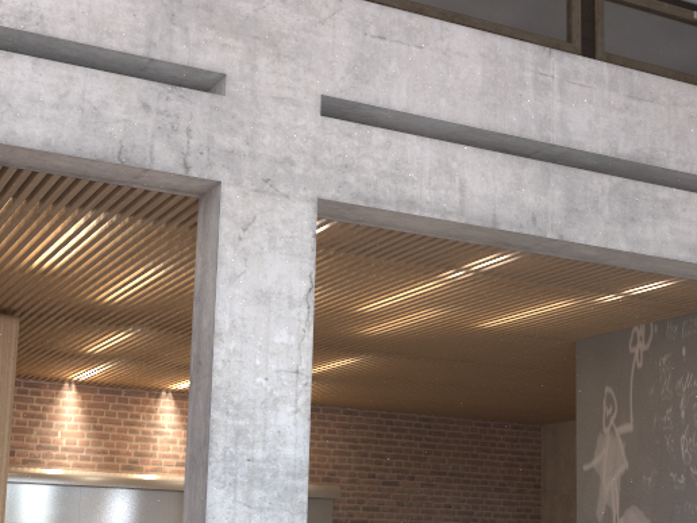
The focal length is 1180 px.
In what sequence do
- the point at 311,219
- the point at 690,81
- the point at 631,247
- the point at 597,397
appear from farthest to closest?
the point at 597,397 → the point at 690,81 → the point at 631,247 → the point at 311,219

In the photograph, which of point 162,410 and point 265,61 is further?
point 162,410

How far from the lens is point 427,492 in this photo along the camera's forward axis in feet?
49.4

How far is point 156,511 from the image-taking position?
42.5 feet

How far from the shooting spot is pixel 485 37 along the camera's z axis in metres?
6.82

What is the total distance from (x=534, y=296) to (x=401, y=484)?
7161 millimetres

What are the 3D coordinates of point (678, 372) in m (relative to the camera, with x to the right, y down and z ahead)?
(2.43, 0.82, 8.72)

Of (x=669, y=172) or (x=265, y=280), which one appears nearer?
(x=265, y=280)

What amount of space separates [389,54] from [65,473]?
7523 millimetres

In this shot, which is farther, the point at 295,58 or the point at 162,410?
the point at 162,410

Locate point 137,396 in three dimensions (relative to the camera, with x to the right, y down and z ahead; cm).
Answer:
(-244, 156, 1357)

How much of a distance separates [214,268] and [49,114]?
1.06 m

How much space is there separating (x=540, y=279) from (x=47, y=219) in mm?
3146

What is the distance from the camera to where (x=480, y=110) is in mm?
6698

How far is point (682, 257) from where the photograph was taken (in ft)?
23.5

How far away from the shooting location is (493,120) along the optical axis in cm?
673

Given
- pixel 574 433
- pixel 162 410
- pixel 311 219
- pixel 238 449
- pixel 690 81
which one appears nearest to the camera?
pixel 238 449

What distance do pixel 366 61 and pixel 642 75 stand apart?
190 centimetres

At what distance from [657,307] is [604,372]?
113cm

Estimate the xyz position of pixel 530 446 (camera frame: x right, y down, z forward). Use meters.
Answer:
(2.46, 2.51, 15.91)

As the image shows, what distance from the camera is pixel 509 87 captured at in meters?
6.83

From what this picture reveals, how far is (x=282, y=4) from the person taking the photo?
6.25 m

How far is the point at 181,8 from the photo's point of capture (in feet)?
19.6
